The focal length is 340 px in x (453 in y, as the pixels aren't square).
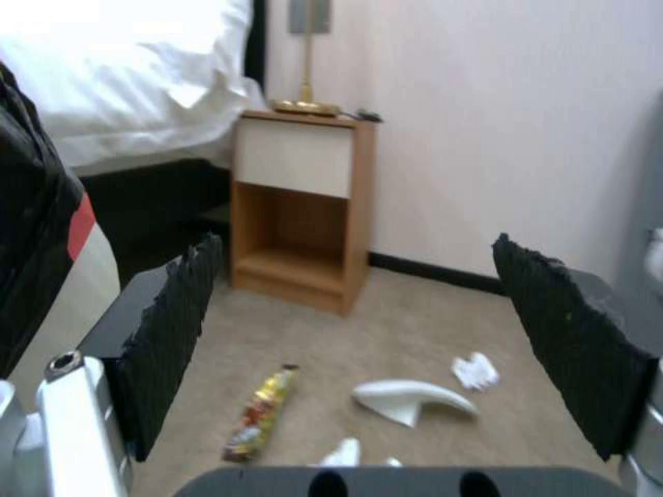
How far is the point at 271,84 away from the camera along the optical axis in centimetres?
134.6

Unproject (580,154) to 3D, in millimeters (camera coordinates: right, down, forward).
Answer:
(799, -229, 1074)

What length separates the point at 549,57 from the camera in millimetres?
1064

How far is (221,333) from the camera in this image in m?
0.887

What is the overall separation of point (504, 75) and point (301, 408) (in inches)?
40.18

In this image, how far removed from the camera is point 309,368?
2.619 ft

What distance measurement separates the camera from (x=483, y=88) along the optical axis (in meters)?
1.132

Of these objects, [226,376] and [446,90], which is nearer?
[226,376]

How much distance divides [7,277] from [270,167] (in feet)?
2.823

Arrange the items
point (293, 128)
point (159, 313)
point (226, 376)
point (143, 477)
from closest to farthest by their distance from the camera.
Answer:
point (159, 313) → point (143, 477) → point (226, 376) → point (293, 128)

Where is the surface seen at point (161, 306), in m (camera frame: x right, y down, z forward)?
(-0.042, 0.011, 0.083)

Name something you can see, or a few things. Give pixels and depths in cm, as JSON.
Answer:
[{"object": "gold wrapper", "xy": [260, 415], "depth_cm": 64.3}]

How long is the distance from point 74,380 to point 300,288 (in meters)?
0.975

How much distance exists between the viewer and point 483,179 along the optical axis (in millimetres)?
1173

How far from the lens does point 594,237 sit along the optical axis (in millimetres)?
1095

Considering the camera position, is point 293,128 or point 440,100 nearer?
point 293,128

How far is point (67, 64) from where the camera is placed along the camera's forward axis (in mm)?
592

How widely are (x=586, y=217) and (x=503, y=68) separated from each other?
0.458 meters
